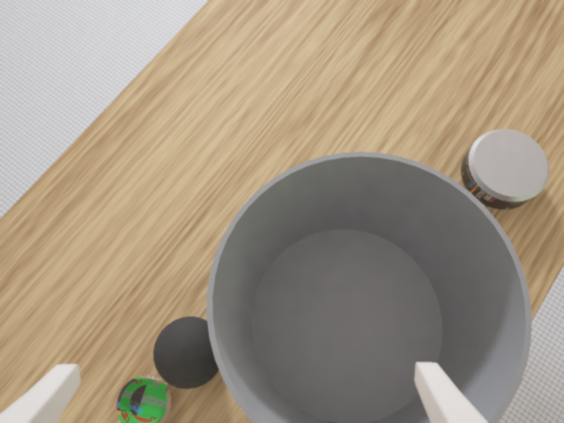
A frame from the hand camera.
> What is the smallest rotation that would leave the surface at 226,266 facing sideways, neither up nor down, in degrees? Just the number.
5
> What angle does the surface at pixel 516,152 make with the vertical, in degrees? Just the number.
90
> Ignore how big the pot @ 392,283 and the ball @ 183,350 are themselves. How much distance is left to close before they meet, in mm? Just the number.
18
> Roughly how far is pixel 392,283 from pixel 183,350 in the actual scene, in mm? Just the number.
223
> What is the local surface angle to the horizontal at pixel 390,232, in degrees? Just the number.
83
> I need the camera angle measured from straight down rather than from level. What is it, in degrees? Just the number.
19
